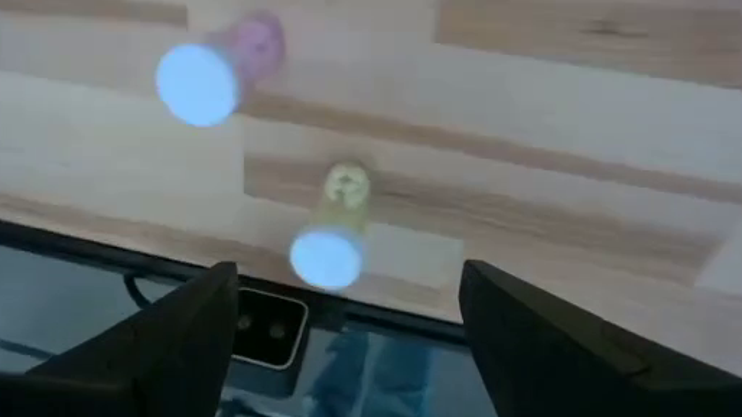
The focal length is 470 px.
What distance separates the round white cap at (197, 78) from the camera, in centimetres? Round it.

14 centimetres.

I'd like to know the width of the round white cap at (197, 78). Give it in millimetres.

25 millimetres.

